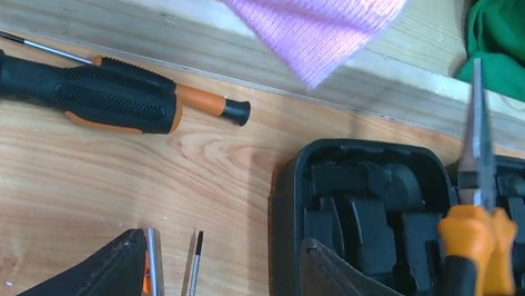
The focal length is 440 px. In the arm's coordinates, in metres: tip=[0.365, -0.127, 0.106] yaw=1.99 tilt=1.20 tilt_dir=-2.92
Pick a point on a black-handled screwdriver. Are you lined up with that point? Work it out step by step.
Black-handled screwdriver: at (99, 98)
Spot straight below the gripper: (140, 269)
Gap right in the picture ≈ -0.036 m
Gap up in the picture ≈ 0.076 m
Picture right, in the arm's axes = (cos(yaw), sin(yaw)) = (cos(1.99), sin(1.99)) = (-0.407, 0.913)
Picture up, in the arm's axes = (-sin(yaw), cos(yaw)) = (-0.913, -0.407)
Move = gap right · picture right + gap up · picture up = -0.036 · (-0.407, 0.913) + 0.076 · (-0.913, -0.407) = (-0.055, -0.064) m
New position = tip + move = (0.365, -0.127) + (-0.055, -0.064) = (0.310, -0.191) m
Length of the move = √((-0.055)² + (-0.064)²) = 0.084 m
Lined up (within 0.02 m)? 0.084 ≥ 0.02, so no
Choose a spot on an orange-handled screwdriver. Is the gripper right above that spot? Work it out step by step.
Orange-handled screwdriver: at (234, 110)
Spot straight below the gripper: (140, 269)
Gap right in the picture ≈ 0.045 m
Gap up in the picture ≈ 0.096 m
Picture right, in the arm's axes = (cos(yaw), sin(yaw)) = (cos(1.99), sin(1.99)) = (-0.407, 0.913)
Picture up, in the arm's axes = (-sin(yaw), cos(yaw)) = (-0.913, -0.407)
Move = gap right · picture right + gap up · picture up = 0.045 · (-0.407, 0.913) + 0.096 · (-0.913, -0.407) = (-0.106, 0.002) m
New position = tip + move = (0.365, -0.127) + (-0.106, 0.002) = (0.259, -0.125) m
Length of the move = √((-0.106)² + 0.002²) = 0.106 m
Lined up (within 0.02 m)? 0.106 ≥ 0.02, so no
